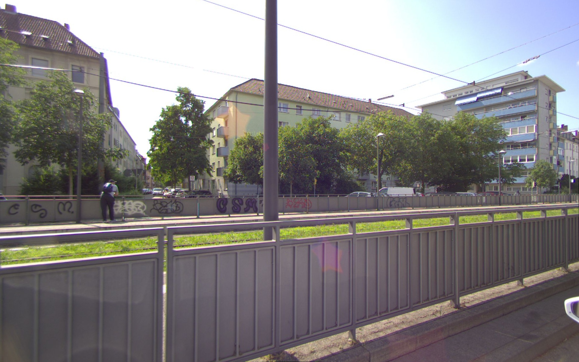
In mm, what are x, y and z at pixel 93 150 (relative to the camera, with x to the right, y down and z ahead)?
(-12176, -1922, 18216)

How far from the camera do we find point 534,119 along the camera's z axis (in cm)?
5820

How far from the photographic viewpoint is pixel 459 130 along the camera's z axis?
41.8m

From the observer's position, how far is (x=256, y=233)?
989cm

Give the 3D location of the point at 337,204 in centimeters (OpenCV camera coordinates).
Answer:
(264, 118, 1698)

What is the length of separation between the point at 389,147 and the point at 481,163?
674 inches

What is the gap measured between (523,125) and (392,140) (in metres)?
44.1

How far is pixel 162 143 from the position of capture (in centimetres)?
4247

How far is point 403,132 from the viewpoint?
33.0 meters

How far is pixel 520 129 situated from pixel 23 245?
7435cm

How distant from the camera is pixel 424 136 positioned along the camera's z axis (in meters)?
38.5

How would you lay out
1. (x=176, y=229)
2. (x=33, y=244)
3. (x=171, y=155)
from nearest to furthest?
(x=33, y=244) < (x=176, y=229) < (x=171, y=155)

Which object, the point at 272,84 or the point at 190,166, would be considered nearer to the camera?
the point at 272,84

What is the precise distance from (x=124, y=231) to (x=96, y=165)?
16072 millimetres

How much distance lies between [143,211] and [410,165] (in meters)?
34.9

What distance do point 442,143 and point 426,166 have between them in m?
6.38

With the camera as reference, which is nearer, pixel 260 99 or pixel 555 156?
pixel 260 99

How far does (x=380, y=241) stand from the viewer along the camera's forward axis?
27.2 feet

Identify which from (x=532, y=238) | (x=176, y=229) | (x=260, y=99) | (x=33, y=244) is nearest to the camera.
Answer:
(x=260, y=99)

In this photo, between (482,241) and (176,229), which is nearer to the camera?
(482,241)

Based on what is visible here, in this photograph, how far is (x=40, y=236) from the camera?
8.39 metres

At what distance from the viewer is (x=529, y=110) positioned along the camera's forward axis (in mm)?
58939

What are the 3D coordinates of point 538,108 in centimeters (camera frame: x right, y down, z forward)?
(4912, -1435, 5914)
